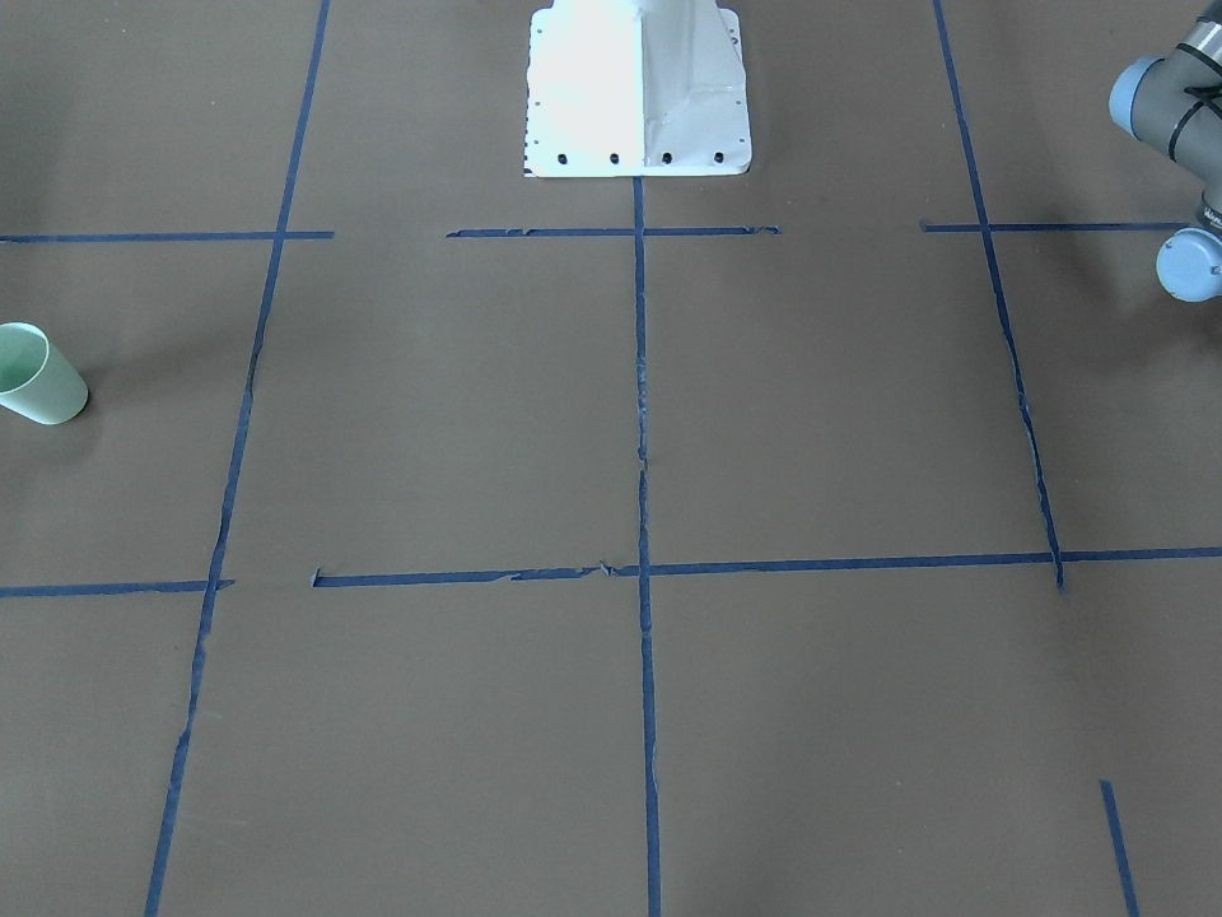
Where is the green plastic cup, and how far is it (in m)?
(15, 364), 0.850 m
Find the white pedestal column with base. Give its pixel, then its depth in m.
(615, 88), 0.995 m
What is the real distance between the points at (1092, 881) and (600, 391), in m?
0.633
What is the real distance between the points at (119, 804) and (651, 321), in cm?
65.2
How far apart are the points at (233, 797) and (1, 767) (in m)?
0.199
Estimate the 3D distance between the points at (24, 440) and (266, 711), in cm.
38.3
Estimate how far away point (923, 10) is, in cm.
116.5
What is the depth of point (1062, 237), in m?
1.019
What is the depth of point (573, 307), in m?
0.955
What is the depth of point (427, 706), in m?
0.778
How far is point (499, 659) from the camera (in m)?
0.798
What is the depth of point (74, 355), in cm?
89.8
